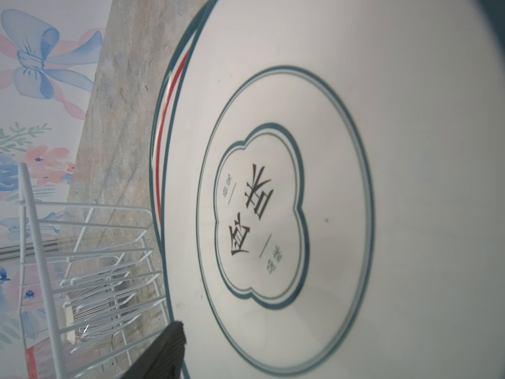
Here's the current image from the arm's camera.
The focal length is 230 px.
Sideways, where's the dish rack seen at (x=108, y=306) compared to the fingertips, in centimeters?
22.9 cm to the left

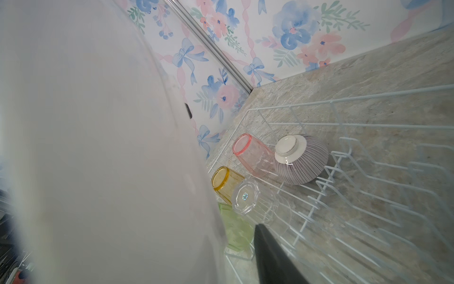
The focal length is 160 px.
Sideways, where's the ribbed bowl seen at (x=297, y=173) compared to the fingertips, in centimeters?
16.0 cm to the right

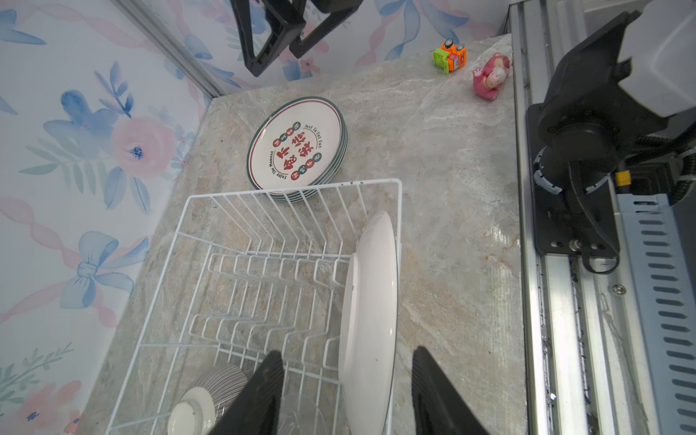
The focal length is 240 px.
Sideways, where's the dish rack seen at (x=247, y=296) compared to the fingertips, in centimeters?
15.8 cm to the left

